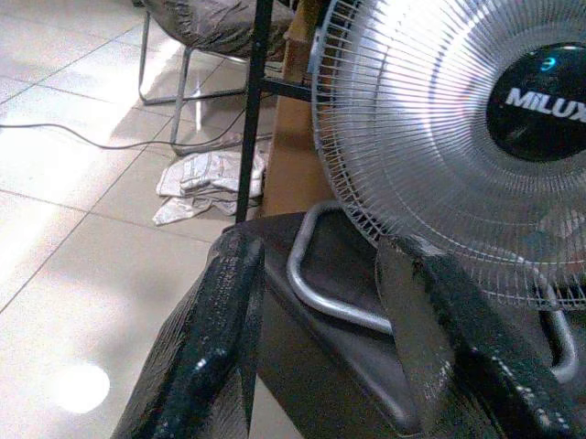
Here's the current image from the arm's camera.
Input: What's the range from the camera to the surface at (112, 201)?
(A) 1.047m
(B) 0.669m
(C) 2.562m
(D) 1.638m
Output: (A) 1.047m
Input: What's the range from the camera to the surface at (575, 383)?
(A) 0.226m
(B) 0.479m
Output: (B) 0.479m
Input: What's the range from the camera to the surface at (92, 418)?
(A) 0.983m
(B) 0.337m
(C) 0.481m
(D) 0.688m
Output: (D) 0.688m
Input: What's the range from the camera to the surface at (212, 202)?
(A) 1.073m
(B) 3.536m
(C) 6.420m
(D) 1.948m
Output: (A) 1.073m
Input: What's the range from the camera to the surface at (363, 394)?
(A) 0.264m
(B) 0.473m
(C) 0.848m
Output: (B) 0.473m
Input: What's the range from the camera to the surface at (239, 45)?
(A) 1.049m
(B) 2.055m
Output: (A) 1.049m
